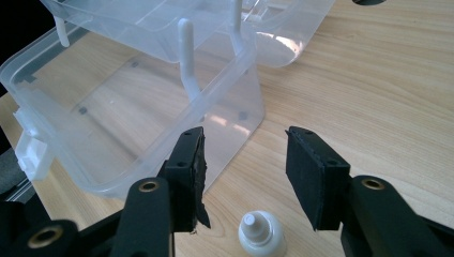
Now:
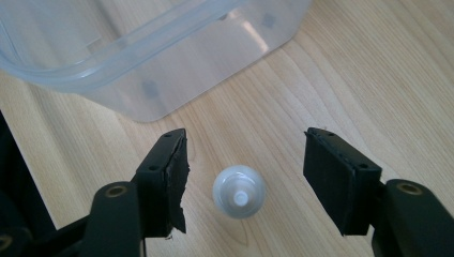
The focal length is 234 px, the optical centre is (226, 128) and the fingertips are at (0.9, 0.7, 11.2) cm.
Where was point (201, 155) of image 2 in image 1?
[224, 223]
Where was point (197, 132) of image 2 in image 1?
[220, 211]
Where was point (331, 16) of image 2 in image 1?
[283, 95]
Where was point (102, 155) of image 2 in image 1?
out of view
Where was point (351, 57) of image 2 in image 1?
[310, 113]
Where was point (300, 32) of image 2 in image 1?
[267, 113]
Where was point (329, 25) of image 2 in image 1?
[285, 101]
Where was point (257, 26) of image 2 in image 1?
[236, 121]
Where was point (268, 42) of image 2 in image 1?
[248, 128]
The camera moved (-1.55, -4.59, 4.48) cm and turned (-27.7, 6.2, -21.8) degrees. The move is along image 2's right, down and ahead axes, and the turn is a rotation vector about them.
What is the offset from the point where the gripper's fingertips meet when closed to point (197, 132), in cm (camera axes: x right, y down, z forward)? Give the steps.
Match in image 1: (220, 211)
Lens distortion: small
With the camera's turn undone = (220, 211) rotated by (27.7, -6.2, 21.8) degrees = (187, 85)
Shift in y = 85 − 132 = -47 px
Pixels from centre = 85 − 128 = -43 px
Depth = (focal length × move down − pixels from centre × move ahead) / shift = (234 × (-4.59) − (-43) × 4.48) / (-47) = (-1074.06 − (-192.64)) / (-47) = -881.42 / (-47) = 18.8 cm
Right of the camera = (x − centre x) × depth / focal length = (197 − 226) × 18.8 / 234 = -2.3 cm
Down from the camera = (y − centre y) × depth / focal length = (132 − 128) × 18.8 / 234 = 0.3 cm
From the fingertips = (right, down, depth) − fingertips = (-2.3, 0.3, 18.8) − (0.9, 0.7, 11.2) = (-3.2, -0.4, 7.6) cm
Would the fingertips close on that exact spot? no
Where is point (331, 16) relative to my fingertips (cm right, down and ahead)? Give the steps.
Match in image 1: (283, 95)
Lens distortion: small
With the camera's turn undone = (283, 95) rotated by (27.7, -6.2, 21.8) degrees = (298, -9)
Shift in x = 298 − 331 = -33 px
Pixels from centre = 298 − 226 = 72 px
Depth = (focal length × move right − pixels from centre × move ahead) / shift = (234 × (-1.55) − 72 × 4.48) / (-33) = (-362.7 − 322.56) / (-33) = -685.26 / (-33) = 20.8 cm
Right of the camera ≈ 9.4 cm
Down from the camera ≈ -10.1 cm
From the fingertips = (right, down, depth) − fingertips = (9.4, -10.1, 20.8) − (0.9, 0.7, 11.2) = (8.5, -10.8, 9.6) cm
Would the fingertips close on that exact spot? no
